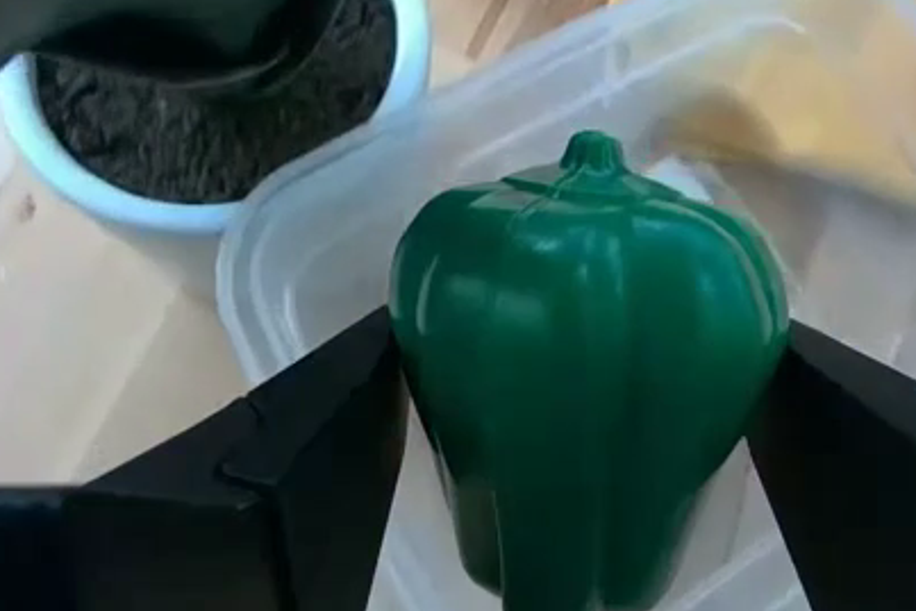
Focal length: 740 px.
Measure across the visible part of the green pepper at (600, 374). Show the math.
True size ≈ 4.3 cm
Opposite edges: (426, 428), (787, 317)
Size in pixels = √((787 − 426)² + (428 − 317)²) = 378 px
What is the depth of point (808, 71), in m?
0.26
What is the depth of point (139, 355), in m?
0.21
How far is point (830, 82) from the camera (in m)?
0.26
